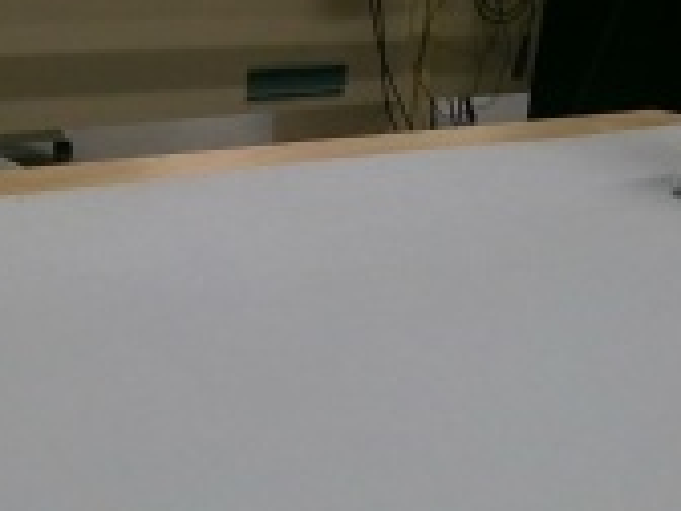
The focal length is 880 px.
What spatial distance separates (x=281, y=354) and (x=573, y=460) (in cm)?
11.2

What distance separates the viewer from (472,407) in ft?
1.041

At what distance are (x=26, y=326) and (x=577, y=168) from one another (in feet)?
1.232

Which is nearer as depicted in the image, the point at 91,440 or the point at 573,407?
the point at 91,440

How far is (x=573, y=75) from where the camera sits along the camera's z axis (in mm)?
1716

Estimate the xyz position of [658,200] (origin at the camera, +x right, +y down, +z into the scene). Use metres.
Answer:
(0.185, -0.031, 0.540)

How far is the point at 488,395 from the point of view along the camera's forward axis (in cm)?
32.6

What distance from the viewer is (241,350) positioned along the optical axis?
0.336m

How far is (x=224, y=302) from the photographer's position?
371 millimetres

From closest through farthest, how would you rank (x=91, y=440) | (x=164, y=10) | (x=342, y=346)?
(x=91, y=440) < (x=342, y=346) < (x=164, y=10)

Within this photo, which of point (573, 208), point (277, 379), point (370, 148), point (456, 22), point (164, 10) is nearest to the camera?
point (277, 379)

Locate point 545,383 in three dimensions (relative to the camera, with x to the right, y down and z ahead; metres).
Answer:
(0.076, 0.049, 0.338)

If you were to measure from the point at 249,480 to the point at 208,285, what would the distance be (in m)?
0.133

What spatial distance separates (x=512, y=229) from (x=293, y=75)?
1.275 m

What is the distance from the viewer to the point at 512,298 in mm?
401

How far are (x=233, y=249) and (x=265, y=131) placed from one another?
4.382 feet

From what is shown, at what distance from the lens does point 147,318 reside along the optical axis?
0.353 m

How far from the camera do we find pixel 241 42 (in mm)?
1615

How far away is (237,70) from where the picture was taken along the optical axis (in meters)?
1.633

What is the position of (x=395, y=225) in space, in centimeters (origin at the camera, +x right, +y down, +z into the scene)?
(2.7, -1.5, 46.9)

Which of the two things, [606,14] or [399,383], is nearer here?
[399,383]

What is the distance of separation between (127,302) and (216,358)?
0.057 m

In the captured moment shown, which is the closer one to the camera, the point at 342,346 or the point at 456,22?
the point at 342,346
